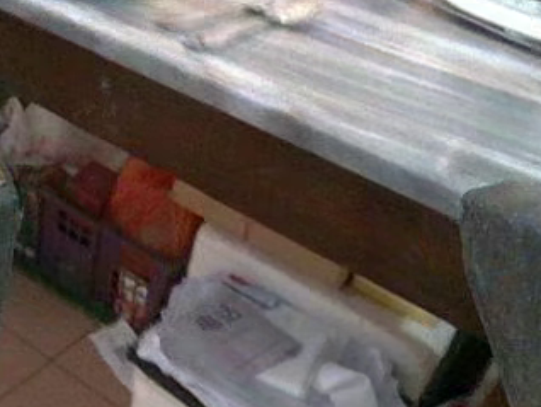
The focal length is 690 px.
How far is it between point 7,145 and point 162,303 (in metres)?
0.388

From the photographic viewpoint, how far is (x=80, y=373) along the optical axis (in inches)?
43.51

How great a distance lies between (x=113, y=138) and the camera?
0.519 meters

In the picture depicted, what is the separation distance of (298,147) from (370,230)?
6.8 centimetres

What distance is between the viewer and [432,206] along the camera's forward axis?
38.2cm

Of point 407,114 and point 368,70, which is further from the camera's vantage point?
point 368,70

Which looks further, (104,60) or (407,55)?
(407,55)

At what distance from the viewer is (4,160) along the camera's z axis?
3.857 ft

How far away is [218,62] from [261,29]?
0.096 metres

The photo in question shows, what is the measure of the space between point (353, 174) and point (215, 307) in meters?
0.549

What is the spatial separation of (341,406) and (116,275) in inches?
19.62

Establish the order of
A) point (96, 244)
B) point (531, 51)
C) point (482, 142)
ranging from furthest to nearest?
point (96, 244), point (531, 51), point (482, 142)

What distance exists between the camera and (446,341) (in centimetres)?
97.0

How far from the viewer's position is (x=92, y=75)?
50.6cm

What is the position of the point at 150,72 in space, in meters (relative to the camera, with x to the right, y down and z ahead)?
(-0.077, -0.085, 0.437)

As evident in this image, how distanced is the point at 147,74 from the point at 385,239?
18.2 cm

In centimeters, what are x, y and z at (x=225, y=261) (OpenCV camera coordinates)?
(-6.7, 8.4, 102.7)

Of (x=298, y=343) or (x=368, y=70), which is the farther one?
(x=298, y=343)

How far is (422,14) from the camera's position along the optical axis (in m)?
0.733

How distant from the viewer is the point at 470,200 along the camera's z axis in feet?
0.350

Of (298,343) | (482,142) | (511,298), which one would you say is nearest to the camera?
(511,298)

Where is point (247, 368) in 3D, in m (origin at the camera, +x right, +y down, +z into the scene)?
(-0.028, 0.201, 0.854)

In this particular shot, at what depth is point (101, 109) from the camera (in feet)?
1.687
